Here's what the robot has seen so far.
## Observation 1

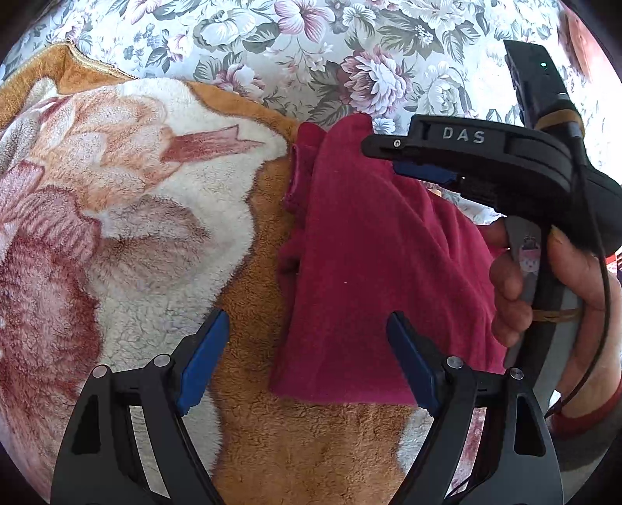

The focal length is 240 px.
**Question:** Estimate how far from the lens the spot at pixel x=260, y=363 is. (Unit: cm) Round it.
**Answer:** 12 centimetres

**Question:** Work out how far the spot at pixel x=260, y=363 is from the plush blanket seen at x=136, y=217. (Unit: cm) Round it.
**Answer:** 11 centimetres

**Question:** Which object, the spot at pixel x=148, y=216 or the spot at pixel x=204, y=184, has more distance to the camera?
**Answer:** the spot at pixel x=204, y=184

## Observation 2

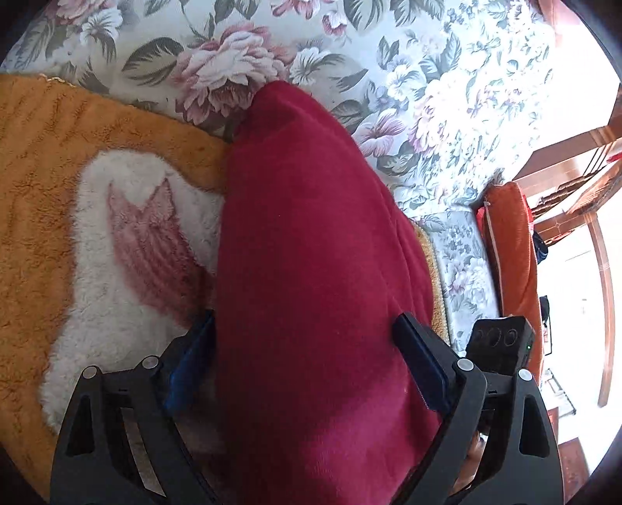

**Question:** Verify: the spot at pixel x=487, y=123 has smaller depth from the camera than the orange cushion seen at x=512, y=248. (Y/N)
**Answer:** Y

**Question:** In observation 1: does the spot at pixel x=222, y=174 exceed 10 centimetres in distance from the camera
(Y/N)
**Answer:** Y

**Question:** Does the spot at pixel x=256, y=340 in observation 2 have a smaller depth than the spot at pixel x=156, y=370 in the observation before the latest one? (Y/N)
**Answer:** N

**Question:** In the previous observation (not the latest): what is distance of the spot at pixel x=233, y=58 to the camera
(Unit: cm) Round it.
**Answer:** 19 centimetres

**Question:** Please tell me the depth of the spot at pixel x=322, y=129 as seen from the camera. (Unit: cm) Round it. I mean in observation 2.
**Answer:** 14 centimetres

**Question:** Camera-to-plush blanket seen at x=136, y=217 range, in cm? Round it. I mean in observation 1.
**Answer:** 12 centimetres

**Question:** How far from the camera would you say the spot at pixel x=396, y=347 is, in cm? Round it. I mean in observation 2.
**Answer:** 11 centimetres

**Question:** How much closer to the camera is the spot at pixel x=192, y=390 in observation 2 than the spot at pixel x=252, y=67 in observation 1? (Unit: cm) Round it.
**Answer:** 12 centimetres

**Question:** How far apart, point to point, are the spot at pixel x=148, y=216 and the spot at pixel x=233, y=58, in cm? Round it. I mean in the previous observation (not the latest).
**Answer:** 20 centimetres

